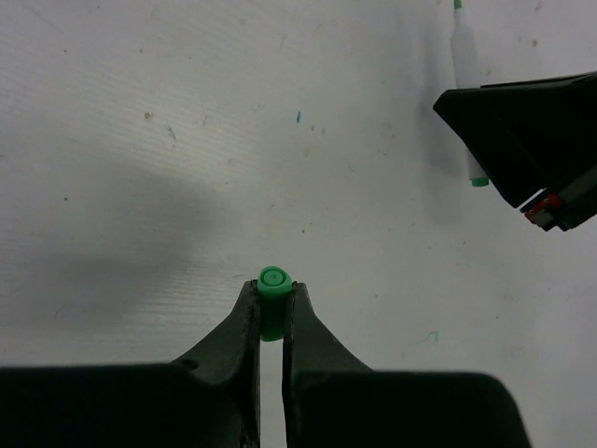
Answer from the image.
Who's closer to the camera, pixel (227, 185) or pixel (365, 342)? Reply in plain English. Of pixel (227, 185) and pixel (365, 342), the camera is closer to pixel (227, 185).
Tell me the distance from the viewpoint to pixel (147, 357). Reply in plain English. The camera is separated from pixel (147, 357) by 7.0 inches.
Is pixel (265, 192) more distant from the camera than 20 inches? nope
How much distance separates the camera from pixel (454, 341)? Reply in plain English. Pixel (454, 341) sits 12.6 inches from the camera.
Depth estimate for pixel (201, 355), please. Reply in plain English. As far as I can tell, pixel (201, 355) is 3.1 inches from the camera.
